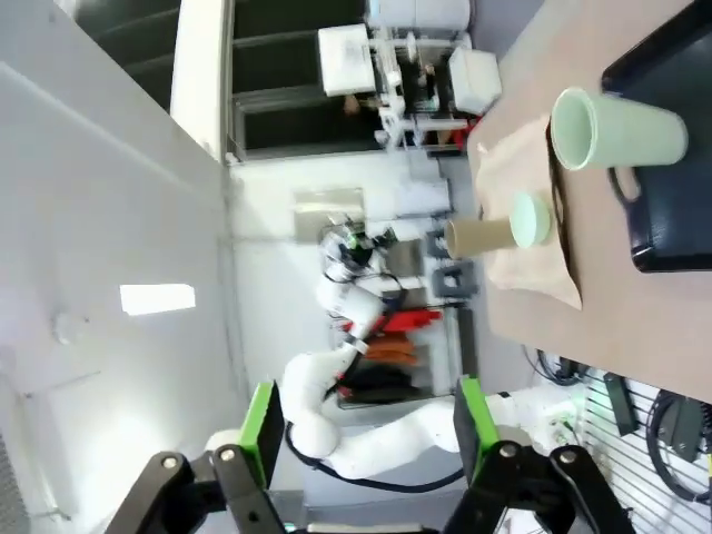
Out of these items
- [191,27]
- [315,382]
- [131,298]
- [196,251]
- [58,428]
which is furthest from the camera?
[191,27]

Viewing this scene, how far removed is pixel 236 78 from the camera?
4071 mm

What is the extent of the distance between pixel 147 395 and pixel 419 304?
3.189 metres

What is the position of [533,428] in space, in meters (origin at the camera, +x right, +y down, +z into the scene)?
(0.437, 0.387, 0.913)

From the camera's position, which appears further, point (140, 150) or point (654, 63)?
point (140, 150)

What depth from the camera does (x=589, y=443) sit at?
2.737 feet

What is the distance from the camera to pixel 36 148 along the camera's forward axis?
125.4 cm

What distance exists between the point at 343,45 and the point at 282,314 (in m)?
2.858

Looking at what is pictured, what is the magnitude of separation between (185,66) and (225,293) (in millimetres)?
2441

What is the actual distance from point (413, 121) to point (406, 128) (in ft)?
0.258

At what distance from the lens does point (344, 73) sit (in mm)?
2794

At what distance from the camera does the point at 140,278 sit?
223.9 cm

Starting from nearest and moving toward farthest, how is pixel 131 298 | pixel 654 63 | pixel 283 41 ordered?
pixel 654 63 → pixel 131 298 → pixel 283 41

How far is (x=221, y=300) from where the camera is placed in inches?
149.07

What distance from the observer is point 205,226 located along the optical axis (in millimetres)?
3413

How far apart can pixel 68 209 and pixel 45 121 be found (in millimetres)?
437

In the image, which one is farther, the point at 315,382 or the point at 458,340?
the point at 458,340

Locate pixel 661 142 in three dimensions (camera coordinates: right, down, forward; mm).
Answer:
(332, -148, 343)

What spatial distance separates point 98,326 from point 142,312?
49.6 cm

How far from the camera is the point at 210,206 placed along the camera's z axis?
3.574 meters

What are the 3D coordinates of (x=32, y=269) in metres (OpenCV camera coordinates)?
(-1.348, -0.027, 1.268)

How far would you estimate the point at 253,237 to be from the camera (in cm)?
437.5
